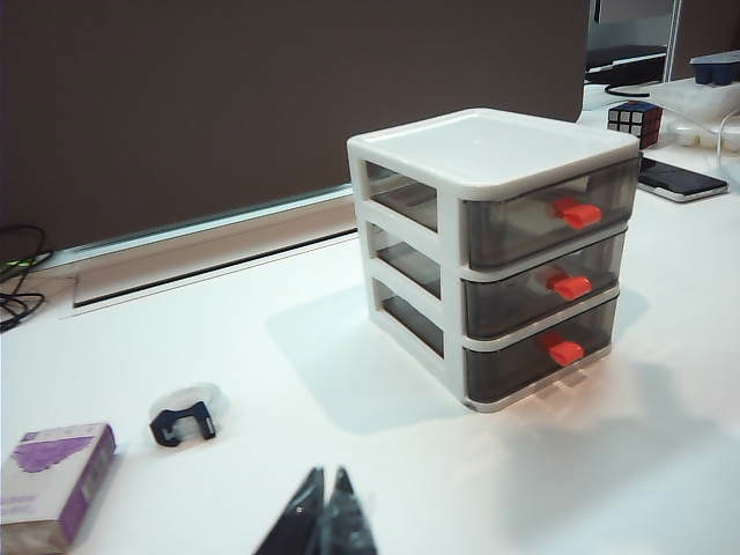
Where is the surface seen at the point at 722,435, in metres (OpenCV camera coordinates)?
(0.197, 0.090, 0.303)

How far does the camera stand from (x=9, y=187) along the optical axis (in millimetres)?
563

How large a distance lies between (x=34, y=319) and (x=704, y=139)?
0.849 m

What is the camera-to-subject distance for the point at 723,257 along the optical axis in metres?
0.480

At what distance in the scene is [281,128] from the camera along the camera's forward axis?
0.653 metres

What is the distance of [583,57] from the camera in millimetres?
788

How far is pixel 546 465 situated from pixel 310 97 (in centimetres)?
51.4

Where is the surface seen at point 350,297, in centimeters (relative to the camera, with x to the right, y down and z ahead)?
(-2.7, 1.8, 49.7)

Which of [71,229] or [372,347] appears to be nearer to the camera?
[372,347]

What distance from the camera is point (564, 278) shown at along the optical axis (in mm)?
324

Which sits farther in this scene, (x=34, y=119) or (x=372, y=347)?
(x=34, y=119)

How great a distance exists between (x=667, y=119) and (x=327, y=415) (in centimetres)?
70.0

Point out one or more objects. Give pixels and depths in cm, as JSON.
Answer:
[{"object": "drawer", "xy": [497, 254], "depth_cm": 29.2}]

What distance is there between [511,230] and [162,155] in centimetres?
47.1

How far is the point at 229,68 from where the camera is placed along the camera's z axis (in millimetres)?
598

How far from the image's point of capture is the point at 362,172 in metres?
0.387

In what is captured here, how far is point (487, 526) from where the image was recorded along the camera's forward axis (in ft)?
0.881

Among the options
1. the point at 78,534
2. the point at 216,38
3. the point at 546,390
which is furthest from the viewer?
the point at 216,38
